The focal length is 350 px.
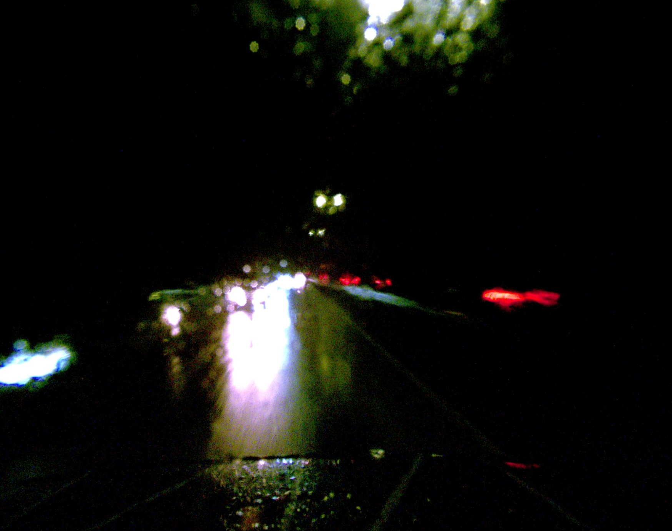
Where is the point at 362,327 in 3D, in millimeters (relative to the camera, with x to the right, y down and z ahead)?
(826, 1923, 11032)

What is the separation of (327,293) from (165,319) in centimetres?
2228

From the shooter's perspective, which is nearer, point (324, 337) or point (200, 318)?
point (324, 337)

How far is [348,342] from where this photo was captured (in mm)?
8568

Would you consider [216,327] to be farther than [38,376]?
Yes

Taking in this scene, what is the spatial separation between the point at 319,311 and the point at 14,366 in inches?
481

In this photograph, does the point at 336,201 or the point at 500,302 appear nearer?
the point at 500,302

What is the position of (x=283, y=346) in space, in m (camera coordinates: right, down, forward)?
(-1.24, 1.92, 8.15)

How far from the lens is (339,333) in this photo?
9.87 meters

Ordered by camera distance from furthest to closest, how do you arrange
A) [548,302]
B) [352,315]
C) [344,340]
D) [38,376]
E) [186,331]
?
[352,315]
[186,331]
[548,302]
[344,340]
[38,376]

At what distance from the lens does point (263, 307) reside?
58.4 ft

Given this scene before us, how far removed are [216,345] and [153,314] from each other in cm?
234

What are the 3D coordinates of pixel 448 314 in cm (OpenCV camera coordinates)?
(246, 108, 800)

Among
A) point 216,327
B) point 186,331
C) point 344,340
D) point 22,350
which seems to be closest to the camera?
point 22,350

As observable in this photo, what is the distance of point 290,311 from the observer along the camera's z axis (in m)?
16.0

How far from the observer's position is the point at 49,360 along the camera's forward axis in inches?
147

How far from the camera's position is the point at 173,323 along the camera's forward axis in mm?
7164

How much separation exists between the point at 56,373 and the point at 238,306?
45.1ft

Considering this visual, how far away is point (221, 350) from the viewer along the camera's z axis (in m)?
7.95

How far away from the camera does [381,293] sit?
1493cm

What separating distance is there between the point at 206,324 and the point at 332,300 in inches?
388

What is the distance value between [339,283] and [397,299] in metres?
20.0

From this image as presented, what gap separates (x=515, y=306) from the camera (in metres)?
10.0
